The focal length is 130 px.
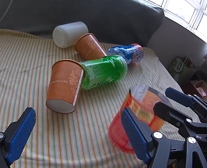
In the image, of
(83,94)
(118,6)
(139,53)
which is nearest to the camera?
(83,94)

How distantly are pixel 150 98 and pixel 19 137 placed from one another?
6.33 inches

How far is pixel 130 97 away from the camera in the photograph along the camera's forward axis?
0.176 metres

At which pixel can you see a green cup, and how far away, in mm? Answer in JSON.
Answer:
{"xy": [103, 72], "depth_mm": 280}

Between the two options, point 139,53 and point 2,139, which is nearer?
point 2,139

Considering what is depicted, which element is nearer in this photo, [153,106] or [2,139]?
[2,139]

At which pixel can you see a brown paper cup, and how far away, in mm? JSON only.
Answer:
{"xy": [63, 85], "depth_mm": 209}

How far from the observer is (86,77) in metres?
0.257

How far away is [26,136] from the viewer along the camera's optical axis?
8.2 centimetres

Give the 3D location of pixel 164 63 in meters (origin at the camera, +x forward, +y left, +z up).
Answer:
(0.766, -0.397, 0.123)

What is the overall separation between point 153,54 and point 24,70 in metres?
0.515

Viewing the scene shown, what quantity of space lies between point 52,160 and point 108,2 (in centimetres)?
49.5

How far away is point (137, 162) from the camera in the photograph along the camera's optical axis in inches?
8.21

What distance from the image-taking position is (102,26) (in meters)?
0.476

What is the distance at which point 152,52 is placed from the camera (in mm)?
561

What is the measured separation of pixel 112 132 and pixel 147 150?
13.7 cm

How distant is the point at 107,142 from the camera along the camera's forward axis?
225mm

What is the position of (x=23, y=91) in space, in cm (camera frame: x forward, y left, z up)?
(23.1, 16.2, -1.9)

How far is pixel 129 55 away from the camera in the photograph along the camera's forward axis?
1.200 ft
